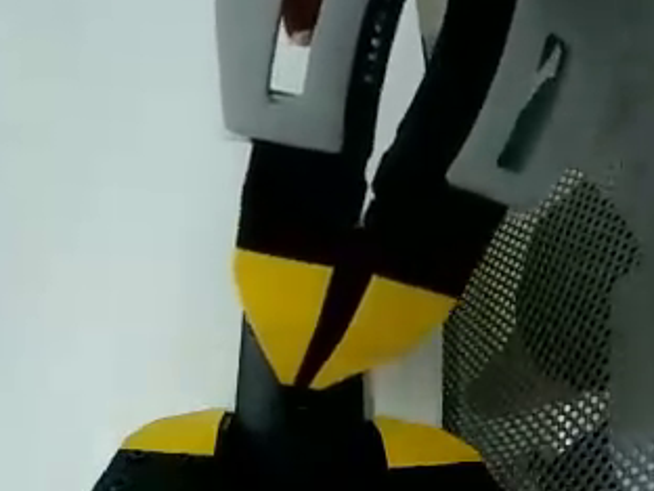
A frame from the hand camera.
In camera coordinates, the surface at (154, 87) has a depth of 0.206 meters.
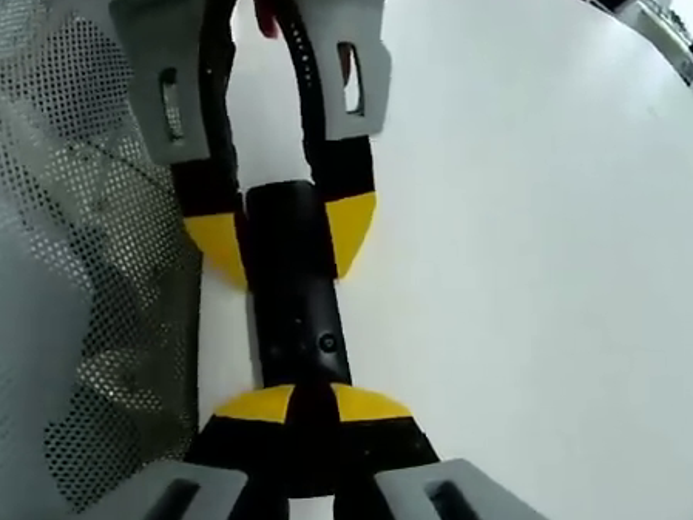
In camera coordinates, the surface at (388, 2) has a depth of 0.285 meters.
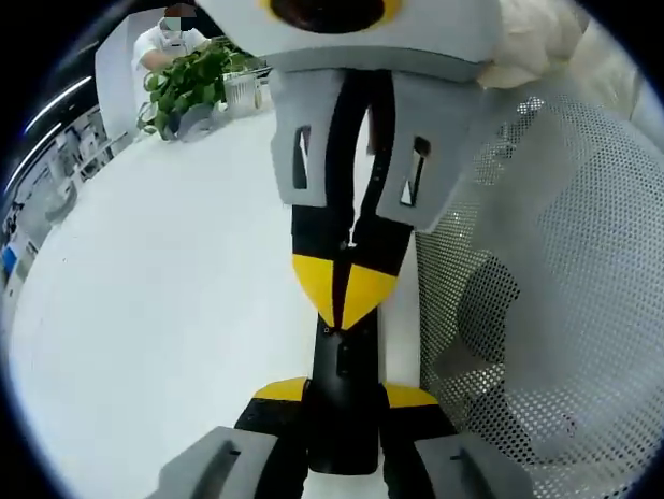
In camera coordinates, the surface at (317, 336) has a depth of 0.131 meters.
